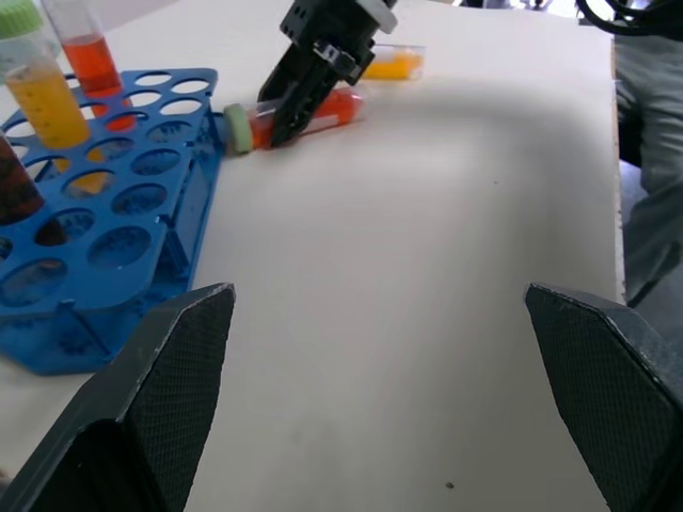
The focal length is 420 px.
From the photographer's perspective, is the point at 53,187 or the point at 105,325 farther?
the point at 53,187

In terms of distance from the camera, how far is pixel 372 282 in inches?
8.97

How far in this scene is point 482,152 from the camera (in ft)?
1.04

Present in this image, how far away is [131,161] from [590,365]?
248 millimetres

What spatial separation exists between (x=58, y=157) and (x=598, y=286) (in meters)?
0.32

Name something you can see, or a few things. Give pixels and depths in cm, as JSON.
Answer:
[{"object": "yellow test tube", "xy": [394, 66], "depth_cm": 41.6}]

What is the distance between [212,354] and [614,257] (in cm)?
23.4

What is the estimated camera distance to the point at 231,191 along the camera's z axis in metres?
0.29

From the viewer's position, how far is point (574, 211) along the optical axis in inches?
10.47

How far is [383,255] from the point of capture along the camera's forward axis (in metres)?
0.24

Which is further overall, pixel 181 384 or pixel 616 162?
pixel 616 162

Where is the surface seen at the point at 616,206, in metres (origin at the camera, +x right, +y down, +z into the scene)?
(0.174, -0.032, 0.270)

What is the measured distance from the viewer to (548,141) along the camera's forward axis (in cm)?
32.8

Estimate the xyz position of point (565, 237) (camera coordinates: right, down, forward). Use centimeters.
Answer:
(13.0, -1.1, 24.9)

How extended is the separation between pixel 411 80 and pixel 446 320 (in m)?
0.29

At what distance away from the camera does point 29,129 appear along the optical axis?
0.28 m

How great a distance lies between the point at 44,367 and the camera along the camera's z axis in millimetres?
196

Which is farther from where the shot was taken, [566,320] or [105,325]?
[105,325]
